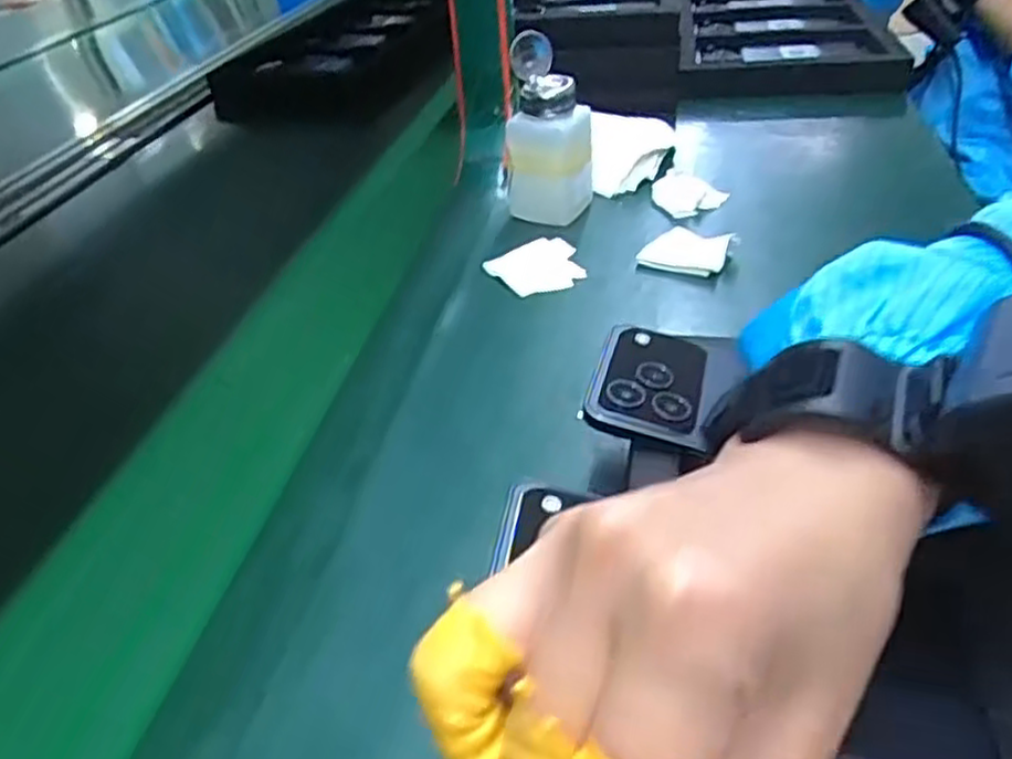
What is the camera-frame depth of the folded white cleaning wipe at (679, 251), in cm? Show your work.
Opposite edges: (642, 247), (727, 260)
True size across the line of sight ≈ 5.8 cm
Size in pixels = sqrt((727 - 642)^2 + (260 - 247)^2) = 86 px
Focal length ≈ 800 px
Depth = focal length * true size / size in pixels = 800 * 5.8 / 86 = 54.0 cm
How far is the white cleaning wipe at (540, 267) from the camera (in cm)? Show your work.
Opposite edges: (502, 282), (576, 249)
True size across the line of sight ≈ 5.7 cm
Size in pixels = sqrt((576 - 502)^2 + (282 - 249)^2) = 81 px
Depth = focal length * true size / size in pixels = 800 * 5.7 / 81 = 56.3 cm
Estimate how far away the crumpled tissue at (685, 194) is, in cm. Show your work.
Opposite edges: (659, 178), (717, 209)
True size across the line of sight ≈ 5.0 cm
Size in pixels = sqrt((717 - 659)^2 + (209 - 178)^2) = 66 px
Depth = focal length * true size / size in pixels = 800 * 5.0 / 66 = 60.6 cm
